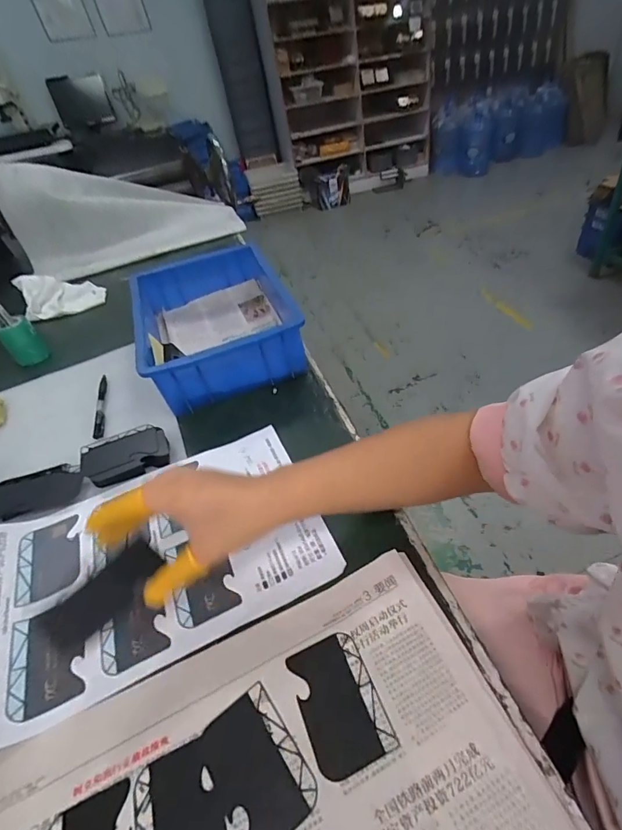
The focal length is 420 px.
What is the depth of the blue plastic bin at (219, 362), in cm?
63.4
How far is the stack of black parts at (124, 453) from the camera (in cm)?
48.1
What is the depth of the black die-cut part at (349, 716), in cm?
30.0
